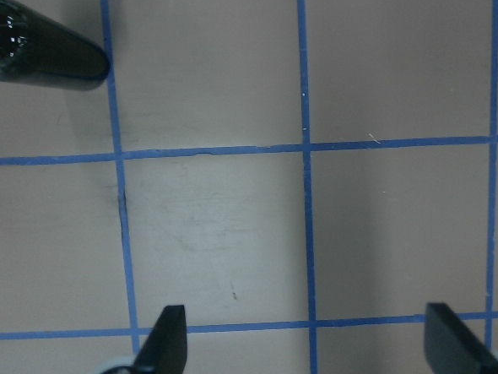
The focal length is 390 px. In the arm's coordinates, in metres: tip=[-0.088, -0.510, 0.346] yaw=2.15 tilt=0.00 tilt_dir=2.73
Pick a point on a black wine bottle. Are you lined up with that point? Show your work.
Black wine bottle: pixel (42, 53)
Where the gripper would land: (281, 189)
Error right in the image ≈ -0.213 m
Error up in the image ≈ 0.145 m
Image right, in the arm's axes = (cos(yaw), sin(yaw)) = (cos(2.15), sin(2.15)) = (-0.547, 0.837)
Image up, in the arm's axes = (-sin(yaw), cos(yaw)) = (-0.837, -0.547)
Move = error right · image right + error up · image up = -0.213 · (-0.547, 0.837) + 0.145 · (-0.837, -0.547) = (-0.005, -0.258) m
New position = tip + move = (-0.088, -0.510) + (-0.005, -0.258) = (-0.093, -0.768) m
Distance to move = √((-0.005)² + (-0.258)²) = 0.258 m
Lined up (within 0.02 m)? 0.258 ≥ 0.02, so no
